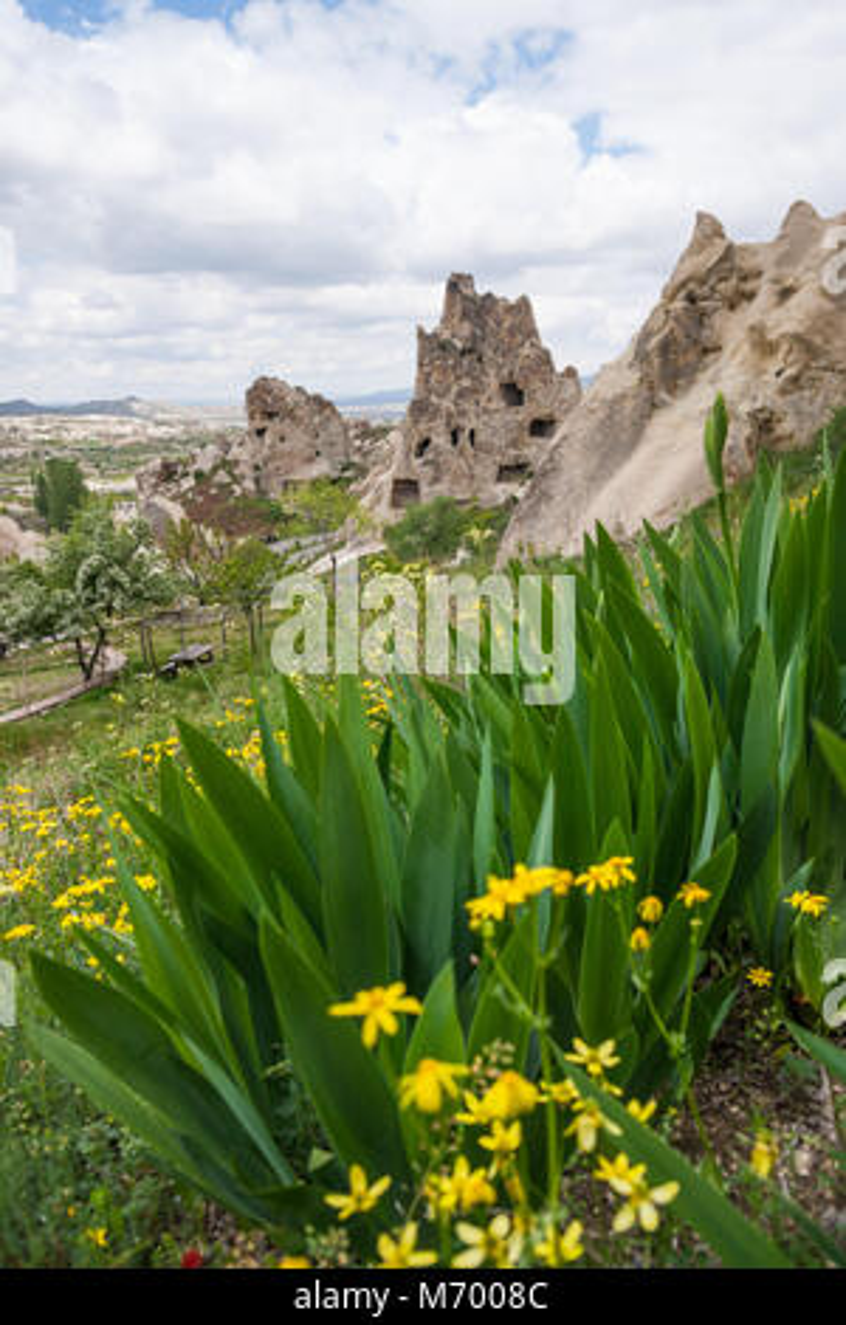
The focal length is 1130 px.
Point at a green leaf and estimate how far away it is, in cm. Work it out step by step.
Pixel: (334, 1061)
Endpoints: (263, 920), (396, 1179)
Apparent span = √((396 - 263)² + (1179 - 920)²) = 291 px
True span ≈ 11.8 cm
Depth = focal length · true span / apparent span = 1130 · 11.8 / 291 = 45.8 cm
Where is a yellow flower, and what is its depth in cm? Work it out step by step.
Pixel: (379, 1010)
Endpoints: (331, 1016), (418, 1002)
Apparent span = √((418 - 331)² + (1016 - 1002)²) = 88 px
True span ≈ 3.0 cm
Depth = focal length · true span / apparent span = 1130 · 3.0 / 88 = 38.5 cm
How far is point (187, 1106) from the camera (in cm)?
51.2
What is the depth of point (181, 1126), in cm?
50.7
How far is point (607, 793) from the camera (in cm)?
57.9
